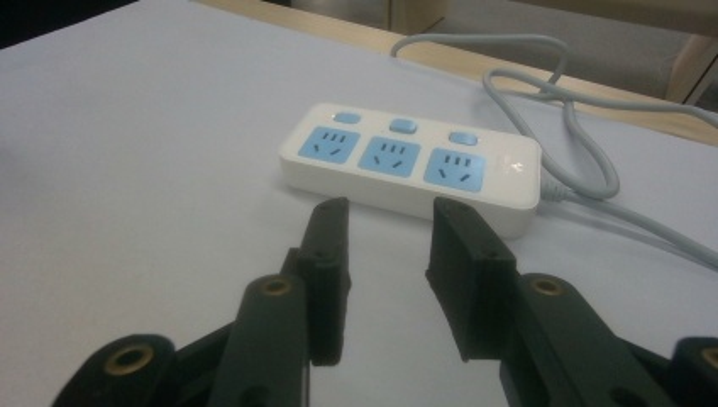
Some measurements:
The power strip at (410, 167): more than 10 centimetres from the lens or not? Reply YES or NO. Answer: YES
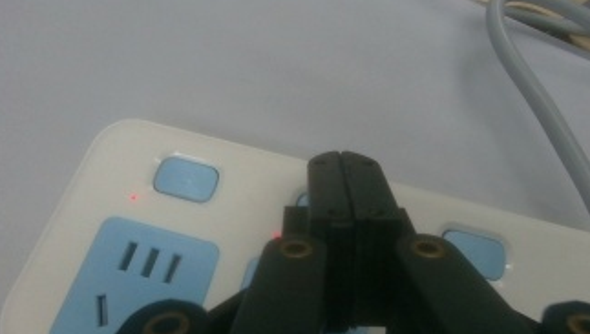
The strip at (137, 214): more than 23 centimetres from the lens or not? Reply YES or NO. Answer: NO
